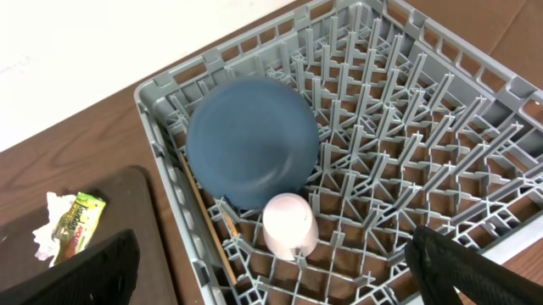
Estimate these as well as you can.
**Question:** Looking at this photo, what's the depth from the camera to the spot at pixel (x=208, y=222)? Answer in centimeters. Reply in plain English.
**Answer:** Its depth is about 41.5cm.

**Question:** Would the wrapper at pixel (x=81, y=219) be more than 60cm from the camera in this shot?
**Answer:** No.

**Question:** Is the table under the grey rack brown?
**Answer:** Yes, the table under the rack is brown.

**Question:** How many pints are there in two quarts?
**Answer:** Four pints

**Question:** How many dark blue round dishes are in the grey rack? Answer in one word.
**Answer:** One

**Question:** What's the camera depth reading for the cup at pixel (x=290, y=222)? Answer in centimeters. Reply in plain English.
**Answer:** 30.7cm or so.

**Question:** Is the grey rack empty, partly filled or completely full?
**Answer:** Partly filled

